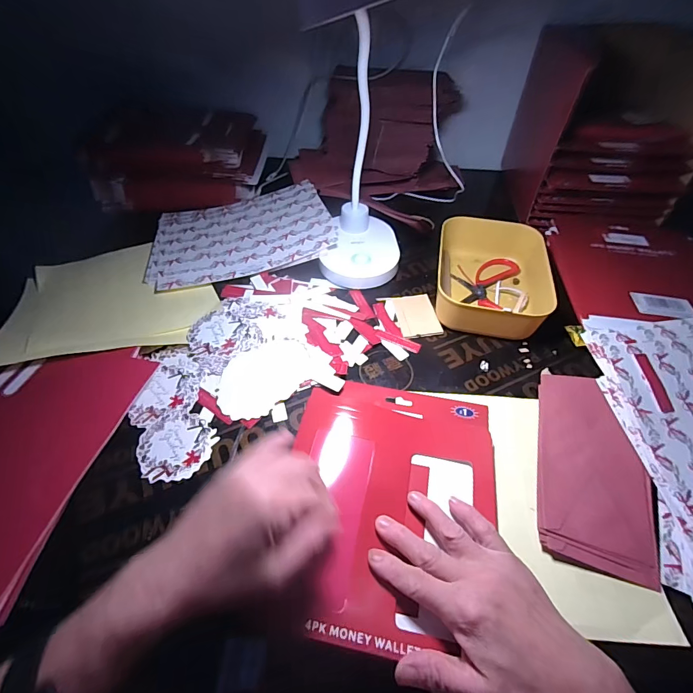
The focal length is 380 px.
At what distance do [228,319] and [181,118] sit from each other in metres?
0.488

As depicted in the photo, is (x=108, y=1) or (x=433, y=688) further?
(x=108, y=1)

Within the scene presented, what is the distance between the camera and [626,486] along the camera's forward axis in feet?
1.167

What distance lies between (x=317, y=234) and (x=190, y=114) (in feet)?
1.316

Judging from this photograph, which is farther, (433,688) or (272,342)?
(272,342)

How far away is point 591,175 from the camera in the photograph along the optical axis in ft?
1.918

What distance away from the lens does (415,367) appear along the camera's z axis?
0.455m

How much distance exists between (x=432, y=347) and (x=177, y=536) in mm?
336

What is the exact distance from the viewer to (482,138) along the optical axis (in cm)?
77.3

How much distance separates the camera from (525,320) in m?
0.459

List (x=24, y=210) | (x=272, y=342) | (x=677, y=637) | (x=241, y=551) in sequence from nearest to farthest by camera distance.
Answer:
(x=241, y=551) < (x=677, y=637) < (x=272, y=342) < (x=24, y=210)

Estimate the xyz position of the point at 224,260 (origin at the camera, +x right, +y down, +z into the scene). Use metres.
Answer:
(-0.180, -0.127, 0.564)

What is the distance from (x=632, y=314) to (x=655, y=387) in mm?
129

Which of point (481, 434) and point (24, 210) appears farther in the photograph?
point (24, 210)

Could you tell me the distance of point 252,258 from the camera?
0.563 m

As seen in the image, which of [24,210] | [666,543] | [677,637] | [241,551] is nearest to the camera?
[241,551]

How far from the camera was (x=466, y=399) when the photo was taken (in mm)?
426

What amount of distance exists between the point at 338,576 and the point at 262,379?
0.210 meters

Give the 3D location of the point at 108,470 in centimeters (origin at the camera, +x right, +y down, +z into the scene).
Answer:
(-22.8, 11.9, 36.7)

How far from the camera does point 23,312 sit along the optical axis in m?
0.490

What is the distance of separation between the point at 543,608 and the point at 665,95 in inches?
29.59

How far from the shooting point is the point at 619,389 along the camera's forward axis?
38.0 centimetres

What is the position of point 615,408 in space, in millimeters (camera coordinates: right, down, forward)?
(268, 62, 382)
